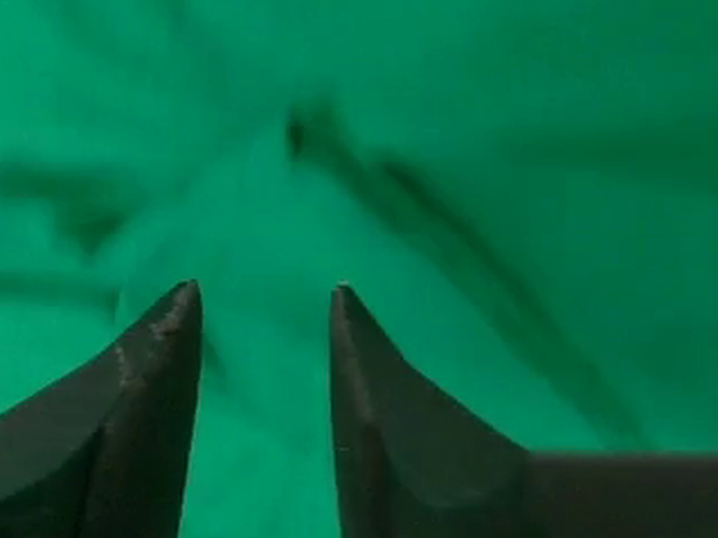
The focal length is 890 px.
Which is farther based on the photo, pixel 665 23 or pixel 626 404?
pixel 626 404

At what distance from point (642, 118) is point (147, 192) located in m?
0.11

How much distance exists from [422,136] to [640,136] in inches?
1.67

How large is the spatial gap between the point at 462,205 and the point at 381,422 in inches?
4.06

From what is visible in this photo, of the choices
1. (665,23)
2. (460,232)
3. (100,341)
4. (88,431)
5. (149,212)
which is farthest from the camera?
(100,341)

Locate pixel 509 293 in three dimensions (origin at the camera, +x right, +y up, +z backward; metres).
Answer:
(0.032, -0.005, -0.196)

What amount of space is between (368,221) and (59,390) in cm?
10.8

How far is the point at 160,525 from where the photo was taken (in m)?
0.12

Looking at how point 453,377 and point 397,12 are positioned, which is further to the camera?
point 453,377

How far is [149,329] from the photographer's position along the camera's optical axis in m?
0.12

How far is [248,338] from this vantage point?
0.736ft

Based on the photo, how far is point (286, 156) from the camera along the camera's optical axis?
0.638ft

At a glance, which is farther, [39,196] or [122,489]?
[39,196]

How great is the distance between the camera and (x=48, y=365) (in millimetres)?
256

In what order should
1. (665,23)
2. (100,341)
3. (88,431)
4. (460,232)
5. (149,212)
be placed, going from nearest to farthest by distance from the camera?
(88,431) → (665,23) → (460,232) → (149,212) → (100,341)

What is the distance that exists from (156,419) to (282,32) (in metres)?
0.09

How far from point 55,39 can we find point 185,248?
0.06 meters

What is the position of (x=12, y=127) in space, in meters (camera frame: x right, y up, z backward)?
(-0.088, 0.036, -0.217)

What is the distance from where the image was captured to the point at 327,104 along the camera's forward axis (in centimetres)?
18.6

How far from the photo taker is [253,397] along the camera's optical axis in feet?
0.77

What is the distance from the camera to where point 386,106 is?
0.597ft

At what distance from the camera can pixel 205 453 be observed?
25.2cm

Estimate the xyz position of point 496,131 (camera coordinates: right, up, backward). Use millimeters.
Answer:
(27, 28, -178)
